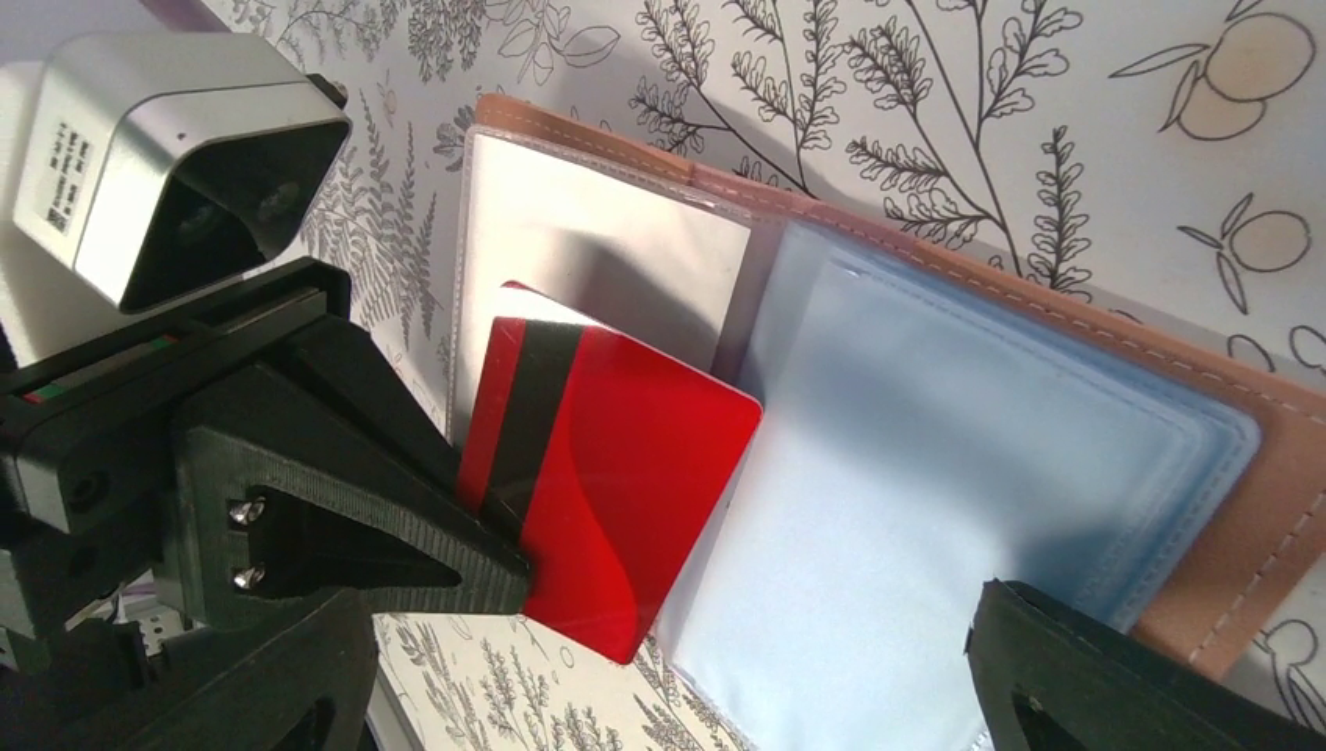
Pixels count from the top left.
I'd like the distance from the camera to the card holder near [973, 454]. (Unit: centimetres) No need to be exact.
about 10 cm
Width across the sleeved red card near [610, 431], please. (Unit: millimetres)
about 55 mm
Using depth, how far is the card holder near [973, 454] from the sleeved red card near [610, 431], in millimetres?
about 67 mm
